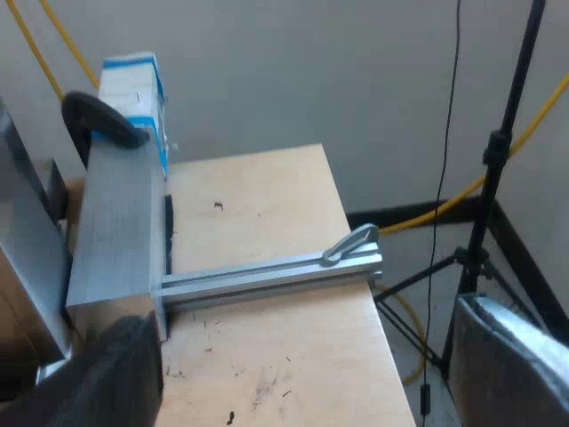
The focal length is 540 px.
Any idea how far the black clamp at (98, 116) is from the bare wooden tabletop at (258, 205)?
Answer:
9.3 in.
What is the depth value of the aluminium profile at (267, 271)?
Answer:
23.0 in.
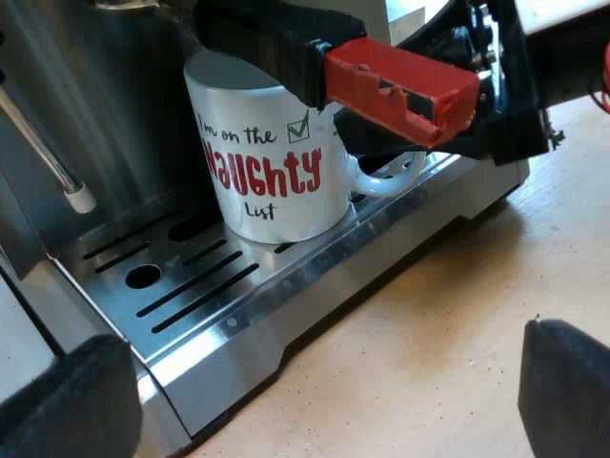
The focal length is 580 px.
Any idea how far the wooden table at (430, 315) is from the spot at pixel (26, 153)?
Answer:
9.6 in.
What is the depth value of the spot at pixel (233, 135)?
Answer:
11.1 in.
